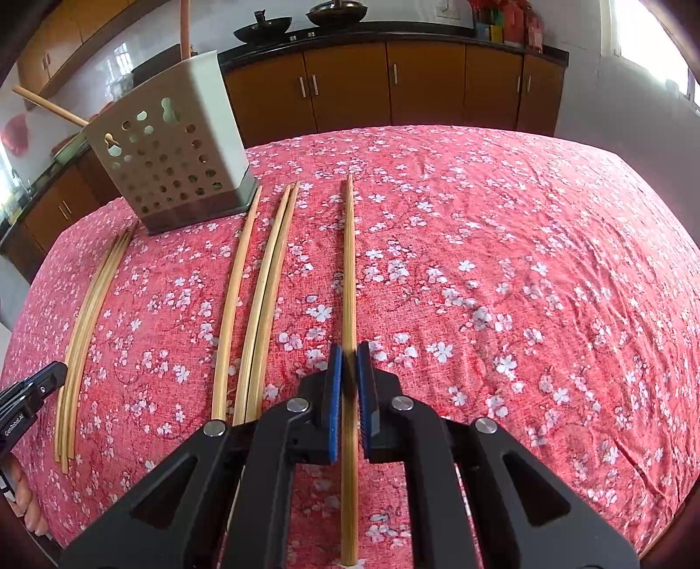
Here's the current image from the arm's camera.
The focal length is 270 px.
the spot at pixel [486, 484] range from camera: 5 cm.
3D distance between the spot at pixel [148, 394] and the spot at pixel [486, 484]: 17 cm.
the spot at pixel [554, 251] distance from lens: 15 cm.
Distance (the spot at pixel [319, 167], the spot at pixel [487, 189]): 16 cm.
